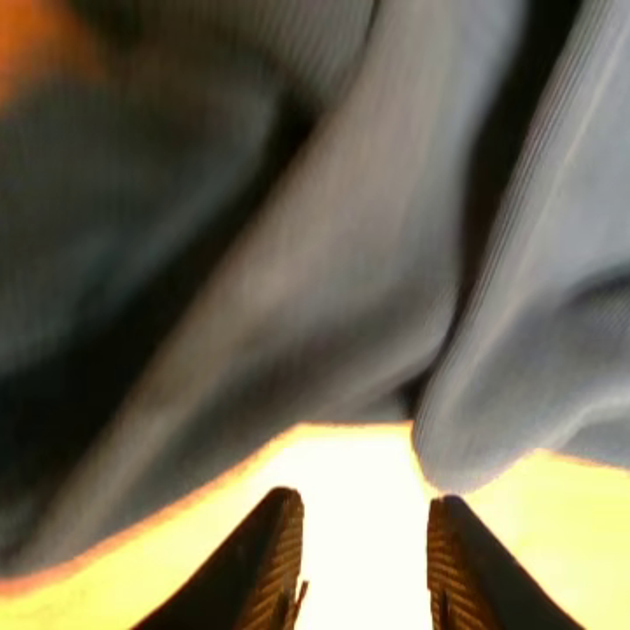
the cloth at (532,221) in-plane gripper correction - 4.3 cm right; 2.9 cm up.
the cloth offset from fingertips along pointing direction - 7.3 cm.
